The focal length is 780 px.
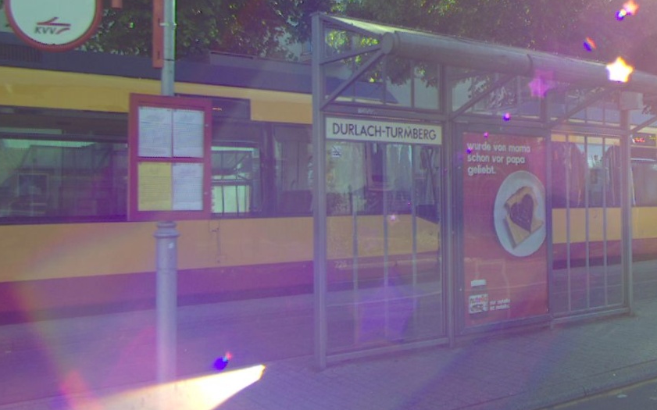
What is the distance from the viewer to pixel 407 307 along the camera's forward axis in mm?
10002

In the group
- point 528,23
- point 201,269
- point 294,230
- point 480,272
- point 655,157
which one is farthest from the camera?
point 528,23

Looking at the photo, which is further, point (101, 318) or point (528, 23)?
point (528, 23)

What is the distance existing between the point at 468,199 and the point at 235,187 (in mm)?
4464

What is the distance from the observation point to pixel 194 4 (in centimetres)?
1507

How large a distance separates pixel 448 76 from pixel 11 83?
208 inches

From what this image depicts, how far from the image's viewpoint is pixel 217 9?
51.7ft

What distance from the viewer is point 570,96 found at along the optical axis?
26.3ft

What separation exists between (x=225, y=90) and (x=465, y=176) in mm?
4871

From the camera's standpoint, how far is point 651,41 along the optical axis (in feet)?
76.7

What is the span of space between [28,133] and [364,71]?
17.0ft

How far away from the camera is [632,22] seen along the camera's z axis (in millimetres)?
24082

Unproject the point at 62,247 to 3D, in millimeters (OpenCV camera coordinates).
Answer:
(-3072, 473, 9587)

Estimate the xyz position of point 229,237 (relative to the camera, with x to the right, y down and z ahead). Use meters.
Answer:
(-1.30, 0.42, 10.76)

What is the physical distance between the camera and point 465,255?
6.88m

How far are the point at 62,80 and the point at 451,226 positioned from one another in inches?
207

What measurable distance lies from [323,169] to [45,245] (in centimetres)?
467

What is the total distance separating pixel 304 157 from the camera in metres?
14.2

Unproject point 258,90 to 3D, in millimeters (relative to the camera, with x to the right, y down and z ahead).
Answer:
(-956, -1554, 11051)

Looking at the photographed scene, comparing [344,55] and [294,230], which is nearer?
[344,55]

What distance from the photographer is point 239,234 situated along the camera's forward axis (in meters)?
10.8

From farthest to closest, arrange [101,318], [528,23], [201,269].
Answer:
[528,23] > [201,269] > [101,318]

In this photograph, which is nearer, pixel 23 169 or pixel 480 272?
pixel 480 272
